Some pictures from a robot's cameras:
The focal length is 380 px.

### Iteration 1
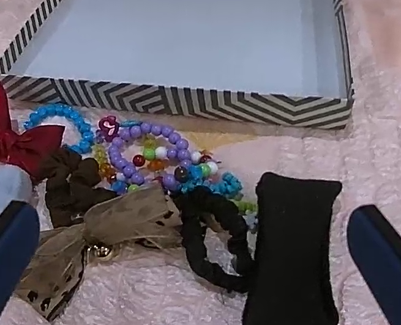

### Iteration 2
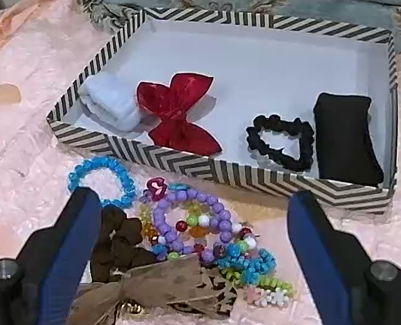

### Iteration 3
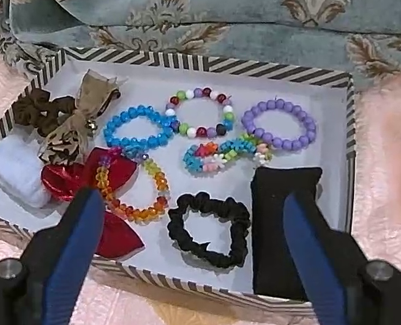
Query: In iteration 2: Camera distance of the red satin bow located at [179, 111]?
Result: roughly 0.357 m
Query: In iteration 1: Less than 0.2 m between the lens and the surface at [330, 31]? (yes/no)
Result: no
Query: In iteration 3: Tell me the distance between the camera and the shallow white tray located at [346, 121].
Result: roughly 0.319 m
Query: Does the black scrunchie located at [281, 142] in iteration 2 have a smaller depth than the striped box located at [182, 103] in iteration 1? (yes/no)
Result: no
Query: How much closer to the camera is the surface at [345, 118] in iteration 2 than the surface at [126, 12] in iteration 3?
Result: 0.121 m
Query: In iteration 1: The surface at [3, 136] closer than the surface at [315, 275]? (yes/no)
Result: no
